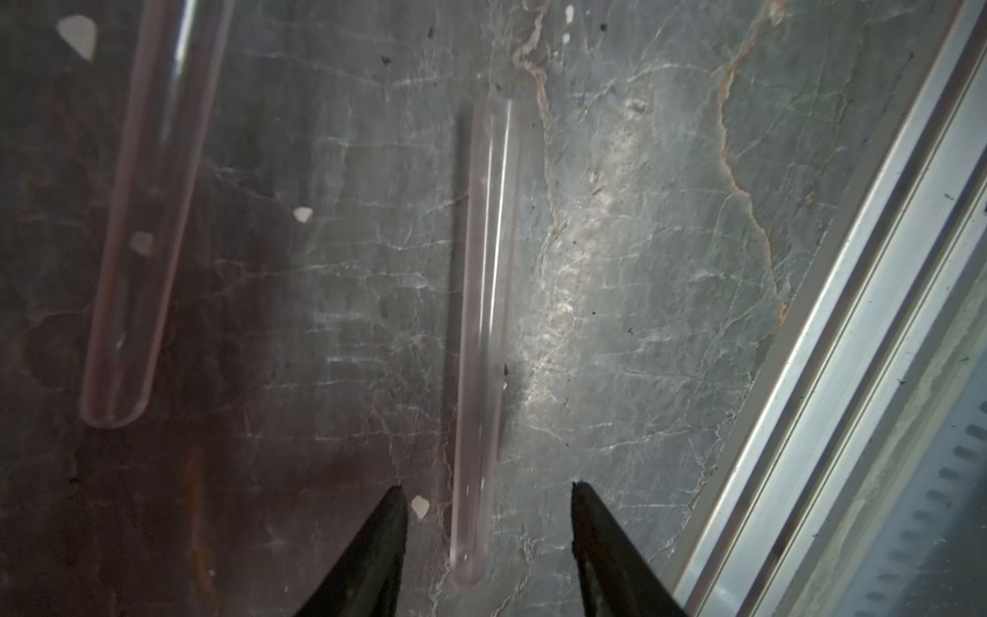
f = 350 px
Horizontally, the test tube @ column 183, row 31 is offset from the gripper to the left.
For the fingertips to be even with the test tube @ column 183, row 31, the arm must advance 0.049 meters.
